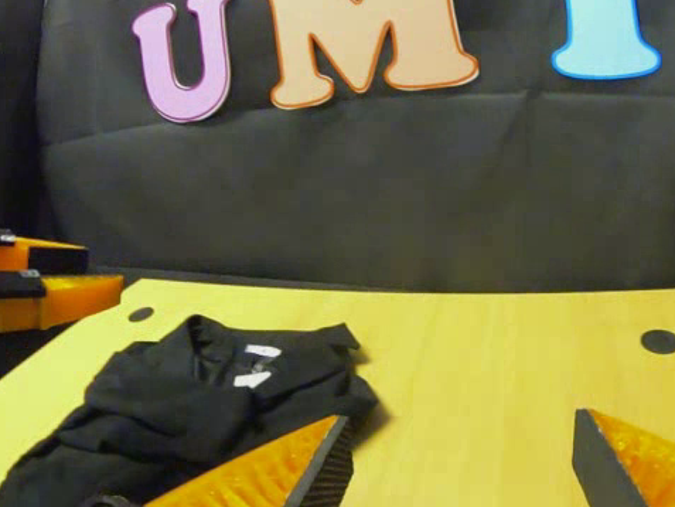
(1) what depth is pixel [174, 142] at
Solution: 88.9 cm
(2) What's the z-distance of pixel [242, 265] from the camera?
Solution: 94.5 cm
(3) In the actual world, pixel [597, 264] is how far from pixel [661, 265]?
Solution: 10.7 cm
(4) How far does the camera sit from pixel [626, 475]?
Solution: 8.8 cm
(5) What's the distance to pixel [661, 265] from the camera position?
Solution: 59.9 cm
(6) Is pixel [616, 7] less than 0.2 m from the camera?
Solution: no
